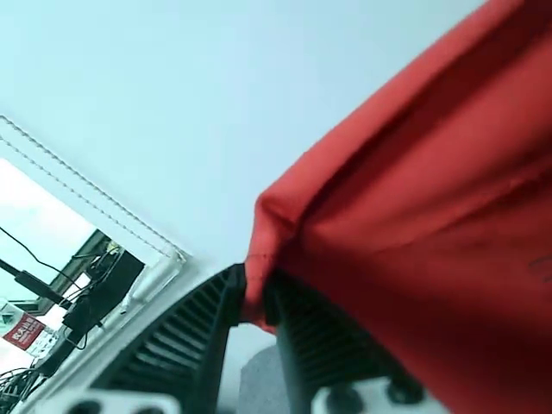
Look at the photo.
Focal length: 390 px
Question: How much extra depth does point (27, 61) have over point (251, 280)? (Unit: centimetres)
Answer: Estimated 40.6 centimeters.

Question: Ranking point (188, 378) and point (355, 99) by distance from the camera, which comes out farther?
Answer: Point (355, 99), by depth.

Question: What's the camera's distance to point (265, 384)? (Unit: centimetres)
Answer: Close to 68.8 centimeters.

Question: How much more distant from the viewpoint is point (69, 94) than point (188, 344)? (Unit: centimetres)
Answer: Around 45.7 centimeters deeper.

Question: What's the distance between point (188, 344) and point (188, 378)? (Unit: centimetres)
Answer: My estimate is 1.0 centimeters.

